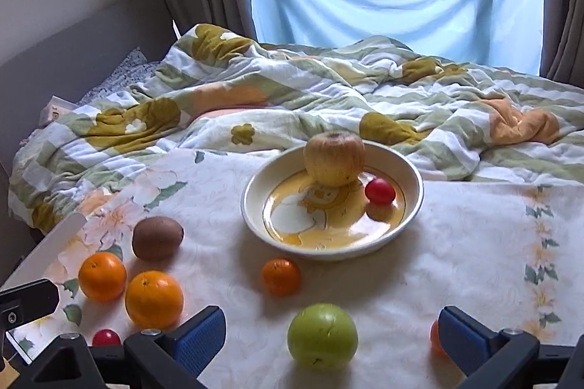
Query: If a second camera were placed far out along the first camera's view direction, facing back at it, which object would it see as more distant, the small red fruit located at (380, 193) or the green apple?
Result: the green apple
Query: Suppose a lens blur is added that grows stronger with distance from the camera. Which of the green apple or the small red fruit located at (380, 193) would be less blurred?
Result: the green apple
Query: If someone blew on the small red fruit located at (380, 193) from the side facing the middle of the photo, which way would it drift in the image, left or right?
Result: right
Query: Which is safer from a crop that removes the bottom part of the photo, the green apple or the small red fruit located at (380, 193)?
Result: the small red fruit
